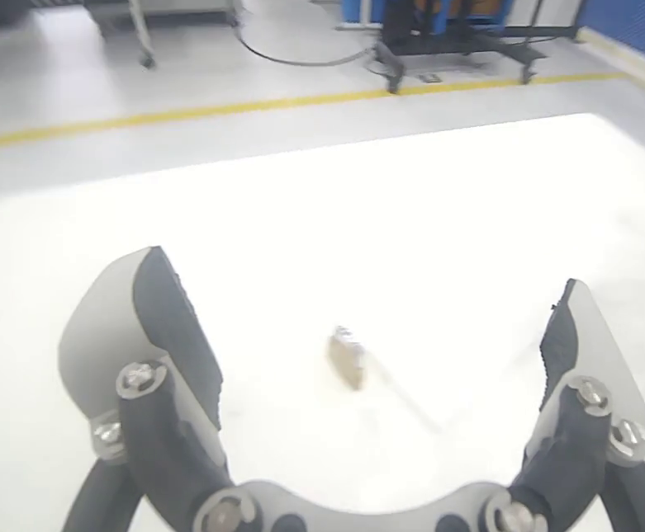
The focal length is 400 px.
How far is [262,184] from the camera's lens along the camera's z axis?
52.9 centimetres

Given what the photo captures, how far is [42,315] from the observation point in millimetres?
393

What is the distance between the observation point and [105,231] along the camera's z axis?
0.466 m

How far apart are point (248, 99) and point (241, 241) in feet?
6.514

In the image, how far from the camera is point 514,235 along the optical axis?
474 millimetres

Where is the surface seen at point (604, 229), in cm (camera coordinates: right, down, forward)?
(38.3, -5.0, 48.9)

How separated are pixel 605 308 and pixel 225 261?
1.394 ft

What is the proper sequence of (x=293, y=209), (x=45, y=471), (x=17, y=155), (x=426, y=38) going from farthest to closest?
(x=426, y=38)
(x=17, y=155)
(x=293, y=209)
(x=45, y=471)

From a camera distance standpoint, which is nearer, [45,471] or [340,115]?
[45,471]

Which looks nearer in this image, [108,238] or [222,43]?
[108,238]

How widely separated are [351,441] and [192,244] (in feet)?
0.893

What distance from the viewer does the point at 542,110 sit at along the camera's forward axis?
7.153ft

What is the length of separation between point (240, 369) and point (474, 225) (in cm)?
32.6

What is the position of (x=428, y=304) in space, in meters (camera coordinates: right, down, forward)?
(0.110, 0.041, 0.403)

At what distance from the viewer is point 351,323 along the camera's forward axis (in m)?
0.389

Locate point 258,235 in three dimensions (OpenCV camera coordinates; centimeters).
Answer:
(-7.2, -3.5, 46.7)

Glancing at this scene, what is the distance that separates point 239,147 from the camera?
74.60 inches

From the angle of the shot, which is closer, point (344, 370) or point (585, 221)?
point (344, 370)

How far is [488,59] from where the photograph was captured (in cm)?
270.2

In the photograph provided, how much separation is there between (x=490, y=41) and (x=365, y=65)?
2.706ft

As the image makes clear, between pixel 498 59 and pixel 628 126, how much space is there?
1069 mm

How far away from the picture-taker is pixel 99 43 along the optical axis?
271.5cm

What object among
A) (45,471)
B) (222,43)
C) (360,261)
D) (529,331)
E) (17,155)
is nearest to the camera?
(45,471)
